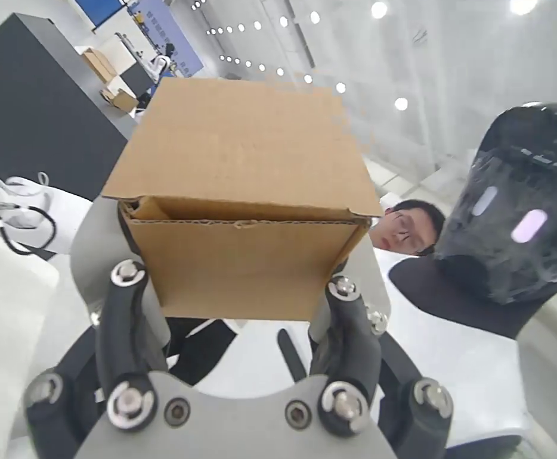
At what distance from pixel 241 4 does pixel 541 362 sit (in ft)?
27.700

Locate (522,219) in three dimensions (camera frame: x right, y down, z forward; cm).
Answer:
(24.9, -1.0, 31.4)

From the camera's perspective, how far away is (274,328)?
36.1cm

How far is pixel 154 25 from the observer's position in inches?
240.14

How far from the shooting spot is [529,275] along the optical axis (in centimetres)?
33.1

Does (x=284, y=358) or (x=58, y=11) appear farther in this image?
(x=58, y=11)

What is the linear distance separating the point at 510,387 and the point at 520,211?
176 millimetres

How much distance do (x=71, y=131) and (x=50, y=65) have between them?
230 mm

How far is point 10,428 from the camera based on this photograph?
383mm

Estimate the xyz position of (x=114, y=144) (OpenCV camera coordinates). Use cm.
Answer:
(-64.7, -33.5, 102.9)

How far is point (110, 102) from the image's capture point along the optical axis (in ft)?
3.642

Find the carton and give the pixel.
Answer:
(241,146)

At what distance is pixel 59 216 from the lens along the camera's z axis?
1.529ft

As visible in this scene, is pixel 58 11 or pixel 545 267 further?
pixel 58 11

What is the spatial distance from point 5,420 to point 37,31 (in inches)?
45.34

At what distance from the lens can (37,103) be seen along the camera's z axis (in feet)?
2.784

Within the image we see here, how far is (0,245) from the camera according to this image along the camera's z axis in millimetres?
533

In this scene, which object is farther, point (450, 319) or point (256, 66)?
point (256, 66)
